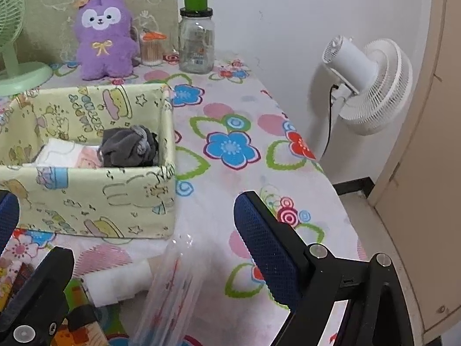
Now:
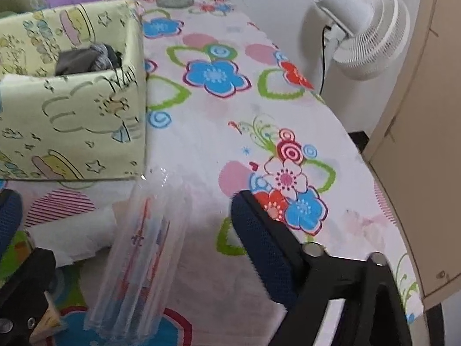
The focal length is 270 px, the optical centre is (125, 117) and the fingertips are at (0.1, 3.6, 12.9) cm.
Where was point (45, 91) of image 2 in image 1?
[107, 179]
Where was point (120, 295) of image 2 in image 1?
[154, 325]
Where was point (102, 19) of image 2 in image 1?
[139, 100]
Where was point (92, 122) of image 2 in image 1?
[139, 201]
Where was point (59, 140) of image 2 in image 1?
[110, 211]
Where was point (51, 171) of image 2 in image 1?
[98, 230]
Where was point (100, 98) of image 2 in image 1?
[148, 186]
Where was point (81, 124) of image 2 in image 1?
[130, 201]
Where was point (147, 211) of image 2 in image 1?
[177, 266]
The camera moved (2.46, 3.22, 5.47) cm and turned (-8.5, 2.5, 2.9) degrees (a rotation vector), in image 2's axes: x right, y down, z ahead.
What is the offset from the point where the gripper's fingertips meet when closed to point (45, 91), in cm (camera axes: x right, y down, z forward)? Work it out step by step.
Match in image 1: (107, 179)
Lens distortion: small
Corrected for the turn = (107, 179) rotated by (8.5, -2.5, -2.9) degrees = (98, 139)
Disparity in x = 98 - 45 = 53 px
Pixels from centre = 98 - 125 = -27 px
Depth = (focal length * move right - pixels from centre * move ahead) / disparity = (270 * 2.46 - (-27) * 5.47) / 53 = (664.2 - (-147.69)) / 53 = 811.89 / 53 = 15.3 cm
Right of the camera: about -4.7 cm
Down from the camera: about -1.5 cm
Offset = (right, down, depth) - fingertips = (-4.7, -1.5, 15.3) - (0.1, 3.6, 12.9) = (-4.8, -5.1, 2.4) cm
Is that point where the fingertips would close? no
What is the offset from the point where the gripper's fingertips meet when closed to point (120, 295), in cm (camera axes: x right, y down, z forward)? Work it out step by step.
Match in image 1: (154, 325)
Lens distortion: too large to triangulate
Estimated depth: about 11.8 cm
Right of the camera: about -0.3 cm
Down from the camera: about 9.3 cm
Offset = (right, down, depth) - fingertips = (-0.3, 9.3, 11.8) - (0.1, 3.6, 12.9) = (-0.4, 5.7, -1.1) cm
Is that point where the fingertips would close? no
